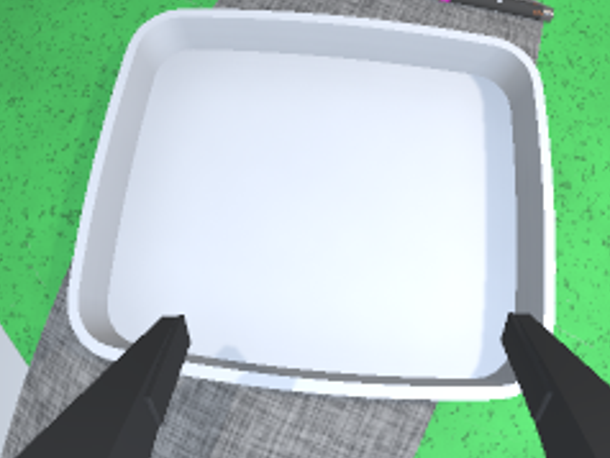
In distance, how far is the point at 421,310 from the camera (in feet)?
0.782

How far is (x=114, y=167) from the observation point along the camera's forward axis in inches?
9.26

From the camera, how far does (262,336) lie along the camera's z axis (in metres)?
0.237

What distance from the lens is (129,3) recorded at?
29.1 cm

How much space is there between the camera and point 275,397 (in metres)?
0.233

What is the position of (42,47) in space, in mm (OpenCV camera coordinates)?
(-209, -140, 286)

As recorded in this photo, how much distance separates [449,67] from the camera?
0.265 metres

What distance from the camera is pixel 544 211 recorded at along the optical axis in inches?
8.33

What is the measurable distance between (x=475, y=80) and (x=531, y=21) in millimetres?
86

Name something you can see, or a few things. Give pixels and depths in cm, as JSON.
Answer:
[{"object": "tray", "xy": [321, 203], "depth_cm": 25.2}, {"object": "marker", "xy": [490, 1], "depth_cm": 27.2}]

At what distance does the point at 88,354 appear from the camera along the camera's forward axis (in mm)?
239

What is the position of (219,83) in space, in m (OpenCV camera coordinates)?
(-0.056, -0.093, 0.270)
